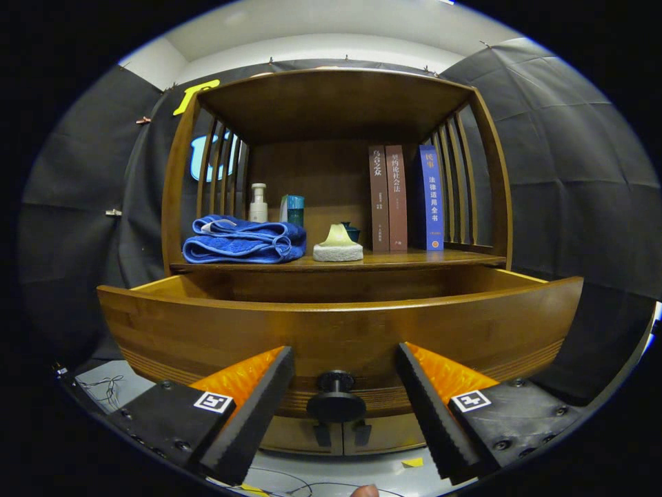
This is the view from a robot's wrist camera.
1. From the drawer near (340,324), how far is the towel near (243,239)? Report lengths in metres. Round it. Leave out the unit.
0.24
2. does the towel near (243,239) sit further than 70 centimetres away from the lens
No.
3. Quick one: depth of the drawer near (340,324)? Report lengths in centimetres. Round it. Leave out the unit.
13
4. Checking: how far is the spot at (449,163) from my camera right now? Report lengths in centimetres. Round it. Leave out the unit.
46
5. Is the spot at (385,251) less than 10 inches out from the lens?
No.
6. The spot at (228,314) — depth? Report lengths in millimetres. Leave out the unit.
130
